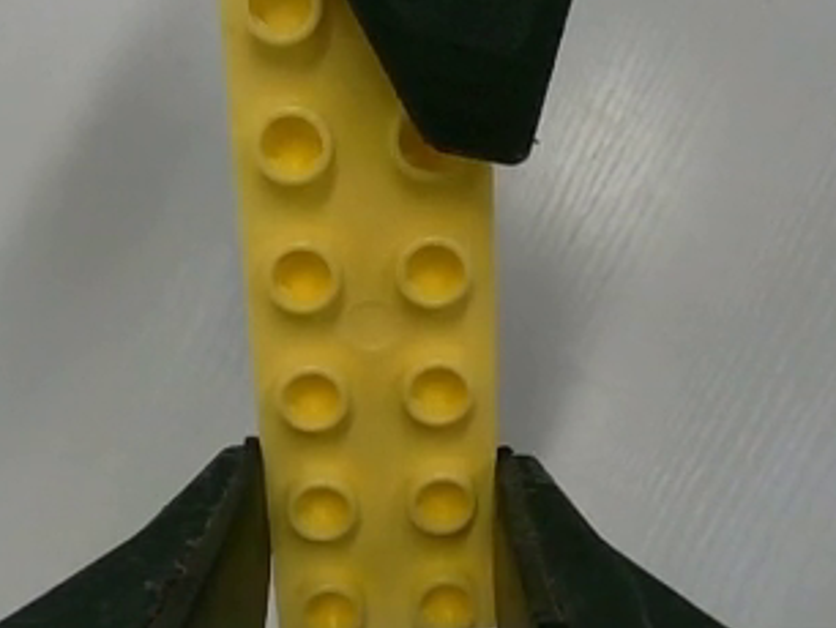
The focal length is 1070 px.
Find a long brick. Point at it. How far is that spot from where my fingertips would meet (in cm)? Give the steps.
Where the fingertips would meet: at (385, 478), depth ≈ 14.9 cm
Long brick: at (364, 277), depth ≈ 13.6 cm
Ahead = object depth − fingertip depth = 13.6 − 14.9 = -1.3 cm
Right of the fingertips ≈ -0.2 cm
Down from the fingertips ≈ -2.7 cm
Total distance = √(ahead² + right² + down²) = √((-1.3)² + (-0.2)² + (-2.7)²) = 3.0 cm
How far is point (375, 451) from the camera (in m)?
0.14
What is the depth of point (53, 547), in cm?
33.3
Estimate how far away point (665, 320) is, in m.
0.34
